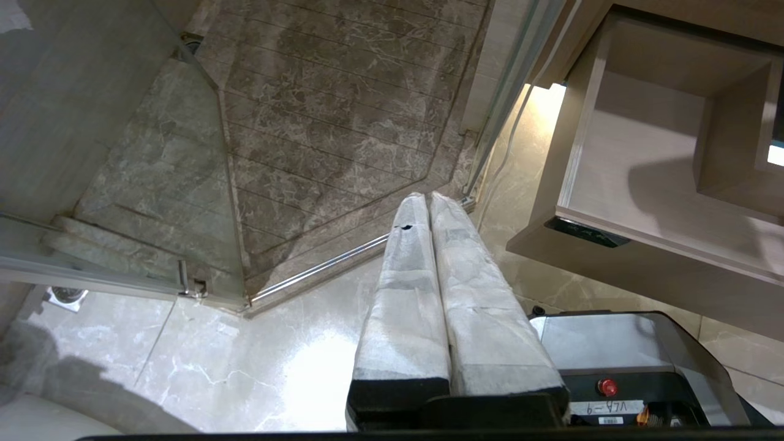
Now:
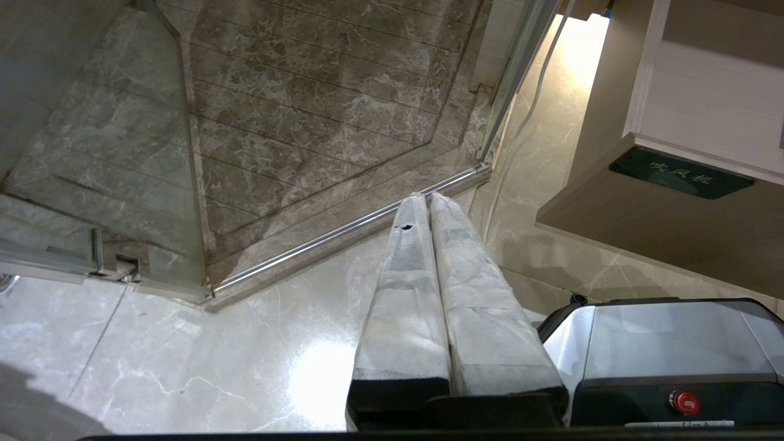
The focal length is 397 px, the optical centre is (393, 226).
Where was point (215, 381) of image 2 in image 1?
[252, 374]
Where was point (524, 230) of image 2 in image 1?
[502, 252]
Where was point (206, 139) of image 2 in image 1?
[240, 174]
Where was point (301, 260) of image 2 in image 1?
[321, 276]
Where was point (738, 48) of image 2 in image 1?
[658, 120]
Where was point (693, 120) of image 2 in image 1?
[622, 177]
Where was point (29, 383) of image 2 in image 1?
[102, 375]
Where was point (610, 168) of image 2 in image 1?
[545, 225]
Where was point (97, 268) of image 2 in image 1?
[183, 289]
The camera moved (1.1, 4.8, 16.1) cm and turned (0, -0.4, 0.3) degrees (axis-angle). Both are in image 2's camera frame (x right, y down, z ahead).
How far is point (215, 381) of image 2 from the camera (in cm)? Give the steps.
In image 1: (252, 374)
Lens distortion: small
Corrected for the turn = (252, 374) rotated by (0, 0.4, -0.3) degrees = (256, 374)
Shift in x = 256 − 215 = 41 px
Pixels from centre = 256 − 393 = -137 px
Depth = (focal length × move right − pixels from centre × move ahead) ÷ shift = (397 × 1.1 − (-137) × 16.1) ÷ 41 = (436.7 − (-2205.7)) ÷ 41 = 2642.4 ÷ 41 = 64.4 cm
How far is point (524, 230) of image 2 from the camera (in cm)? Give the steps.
In image 1: (502, 252)
Lens distortion: small
Corrected for the turn = (502, 252) rotated by (0, 0.4, -0.3) degrees = (505, 251)
Shift in y = 251 − 230 = 21 px
Pixels from centre = 251 − 226 = 25 px
Depth = (focal length × move down − pixels from centre × move ahead) ÷ shift = (397 × 4.8 − 25 × 16.1) ÷ 21 = (1905.6 − 402.5) ÷ 21 = 1503.1 ÷ 21 = 71.6 cm
